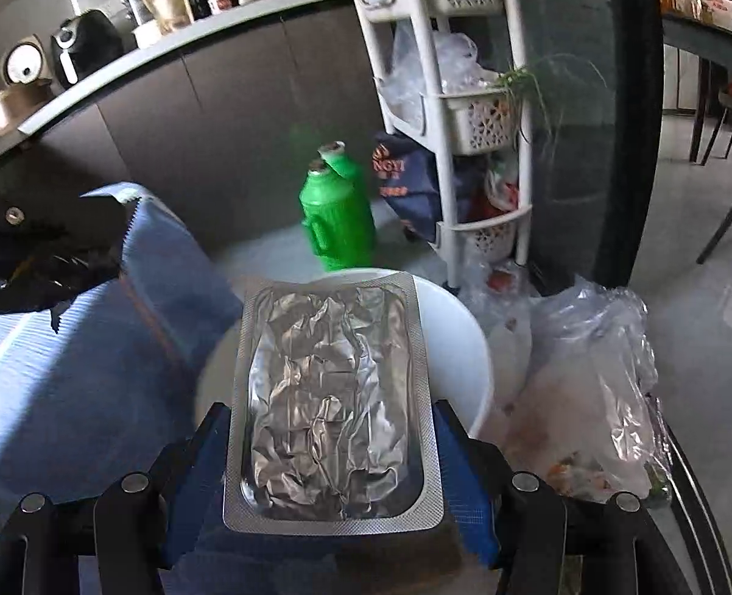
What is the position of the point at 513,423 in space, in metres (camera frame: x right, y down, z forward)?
(0.221, 0.182, 0.499)

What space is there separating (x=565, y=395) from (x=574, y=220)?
370 mm

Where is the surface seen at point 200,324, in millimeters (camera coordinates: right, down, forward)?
(-136, 21, 287)

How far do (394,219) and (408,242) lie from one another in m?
0.140

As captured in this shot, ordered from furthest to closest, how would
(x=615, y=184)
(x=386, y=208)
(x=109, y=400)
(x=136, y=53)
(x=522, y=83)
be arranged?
(x=386, y=208)
(x=136, y=53)
(x=522, y=83)
(x=615, y=184)
(x=109, y=400)

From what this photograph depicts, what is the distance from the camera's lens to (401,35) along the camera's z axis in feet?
2.413

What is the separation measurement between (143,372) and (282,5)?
1.035m

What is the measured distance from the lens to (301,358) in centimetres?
12.6

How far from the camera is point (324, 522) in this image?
0.095m

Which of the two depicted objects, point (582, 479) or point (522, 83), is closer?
point (582, 479)

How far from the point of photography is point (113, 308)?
189 millimetres

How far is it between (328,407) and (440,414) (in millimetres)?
35

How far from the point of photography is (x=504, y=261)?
2.847 feet

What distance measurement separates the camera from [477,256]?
2.725 feet

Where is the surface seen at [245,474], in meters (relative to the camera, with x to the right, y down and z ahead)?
(-0.036, 0.054, 0.101)

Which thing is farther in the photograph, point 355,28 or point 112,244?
point 355,28

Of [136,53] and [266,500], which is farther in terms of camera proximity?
[136,53]

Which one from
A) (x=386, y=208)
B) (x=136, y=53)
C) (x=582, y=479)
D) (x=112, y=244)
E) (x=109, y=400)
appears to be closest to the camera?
(x=112, y=244)

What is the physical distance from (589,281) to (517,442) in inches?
13.35

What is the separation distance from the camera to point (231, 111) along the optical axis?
0.951 metres

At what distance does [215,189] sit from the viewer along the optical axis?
1.086 meters

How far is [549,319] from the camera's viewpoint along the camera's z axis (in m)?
0.633

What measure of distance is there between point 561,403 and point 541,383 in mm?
61
